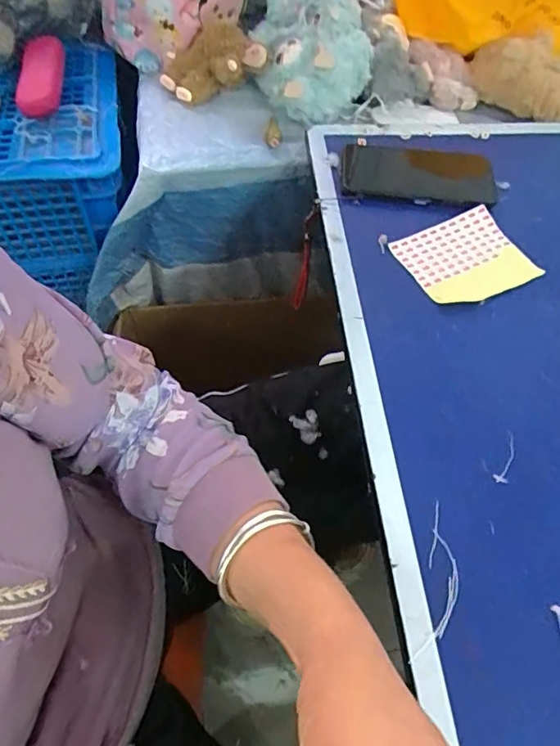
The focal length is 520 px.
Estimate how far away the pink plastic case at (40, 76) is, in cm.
62.2
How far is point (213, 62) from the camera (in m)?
0.624
